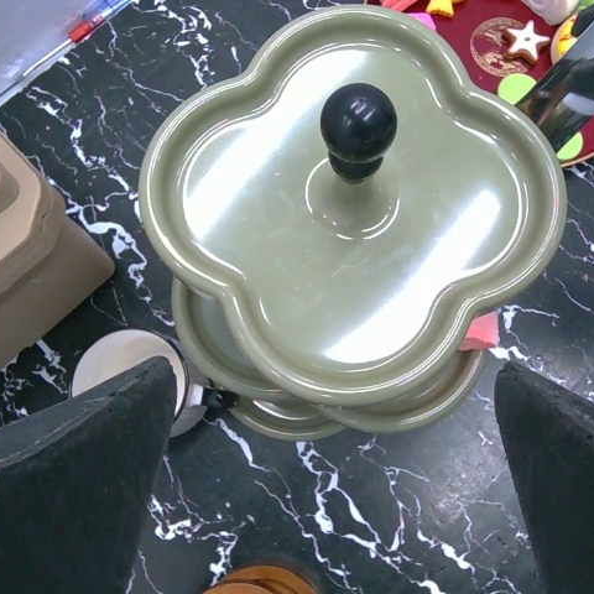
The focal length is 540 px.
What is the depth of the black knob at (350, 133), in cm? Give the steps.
Physical size ≈ 2.7 cm
Edges: (322, 133), (395, 133)
Apparent size = 395 − 322 = 73 px
Distance from the camera = focal length × physical size ÷ apparent size = 540 × 2.7 ÷ 73 = 20.0 cm
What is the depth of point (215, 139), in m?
0.269
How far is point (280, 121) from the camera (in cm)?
27.4
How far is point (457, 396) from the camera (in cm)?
34.5
